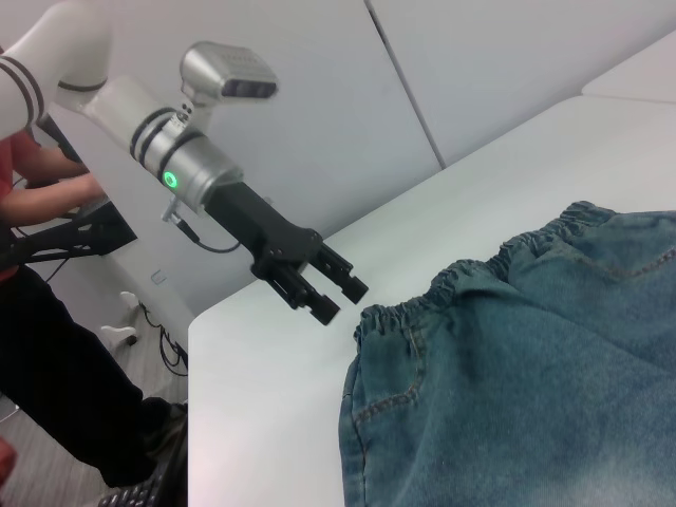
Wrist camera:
(1) Is pixel (649, 237) less than 0.8 m from the camera? Answer yes or no.
Solution: Yes.
(2) Estimate how far from the lens pixel (202, 270) is. Round it.
Solution: 0.85 m.
(3) Can you tell if pixel (292, 350) is more than 0.9 m away from the camera? Answer yes or no.
Solution: No.
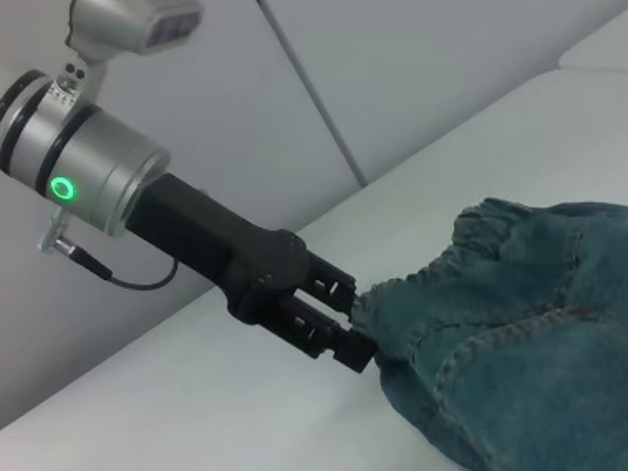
(4) Is pixel (444, 443) less than 0.2 m from the camera? Answer yes or no.
Solution: No.
(5) Estimate how far from the lens pixel (236, 257) is. Round it.
Solution: 0.48 m.
(6) Can you tell if pixel (461, 2) is more than 0.56 m away from the camera? Answer yes or no.
Solution: Yes.
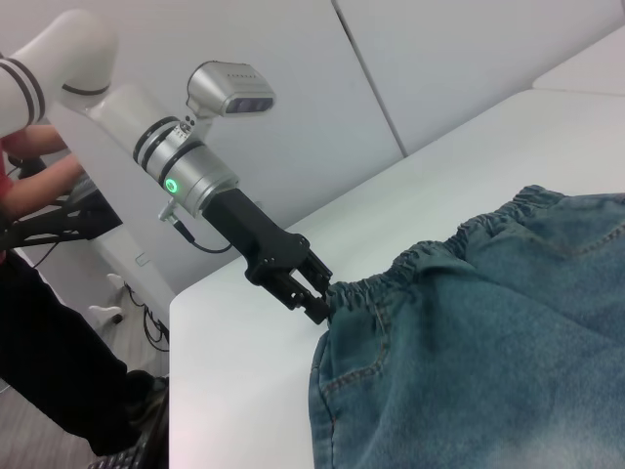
(7) Is pixel (383, 124) less than 0.4 m from the camera? Answer yes or no.
Solution: No.
(8) Estimate how far from the lens pixel (257, 25) is. Round it.
Solution: 0.74 m.
(9) Can you tell if pixel (314, 241) is more than 1 m away from the camera? Answer yes or no.
Solution: No.
